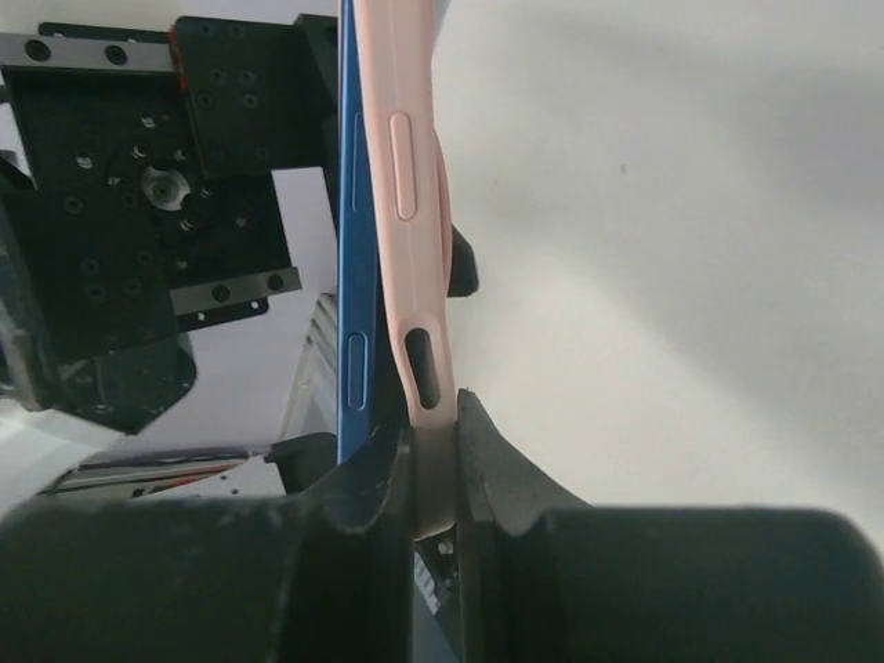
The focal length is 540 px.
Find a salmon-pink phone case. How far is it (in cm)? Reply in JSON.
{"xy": [394, 28], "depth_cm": 10.1}
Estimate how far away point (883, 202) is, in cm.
26.5
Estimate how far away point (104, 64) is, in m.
0.16
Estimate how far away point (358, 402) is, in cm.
13.2
